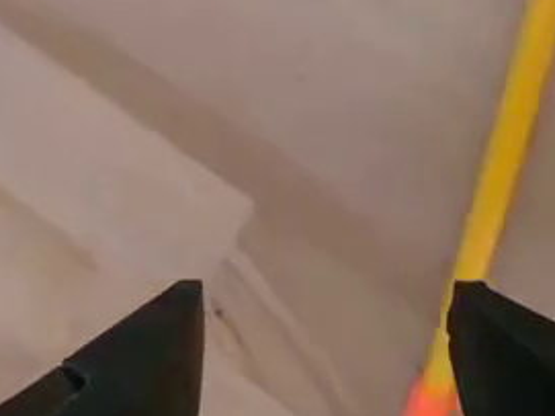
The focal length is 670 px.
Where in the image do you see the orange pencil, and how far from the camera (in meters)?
[523, 89], 0.137 meters

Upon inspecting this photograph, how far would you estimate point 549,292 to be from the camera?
149 mm

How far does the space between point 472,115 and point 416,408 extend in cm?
7.3

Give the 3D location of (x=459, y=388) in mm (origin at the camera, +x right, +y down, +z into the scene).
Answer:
(28, 28, 103)

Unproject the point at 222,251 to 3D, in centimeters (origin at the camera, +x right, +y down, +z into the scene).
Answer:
(-1.5, 1.2, 18.2)

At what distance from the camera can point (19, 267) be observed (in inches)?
8.45

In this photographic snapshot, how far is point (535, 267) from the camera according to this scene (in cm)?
14.9

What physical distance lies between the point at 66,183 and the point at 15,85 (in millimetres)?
33

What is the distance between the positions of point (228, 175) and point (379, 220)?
4.2cm

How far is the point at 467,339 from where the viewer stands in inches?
3.89

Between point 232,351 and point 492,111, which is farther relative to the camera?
point 232,351

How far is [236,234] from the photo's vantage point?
0.179 m

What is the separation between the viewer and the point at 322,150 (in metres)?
0.163

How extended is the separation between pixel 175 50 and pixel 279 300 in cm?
7.1

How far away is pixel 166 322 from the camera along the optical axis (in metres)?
0.087

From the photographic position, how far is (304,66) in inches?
6.28

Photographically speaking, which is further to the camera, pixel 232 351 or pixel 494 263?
pixel 232 351

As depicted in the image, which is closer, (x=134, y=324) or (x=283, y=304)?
(x=134, y=324)
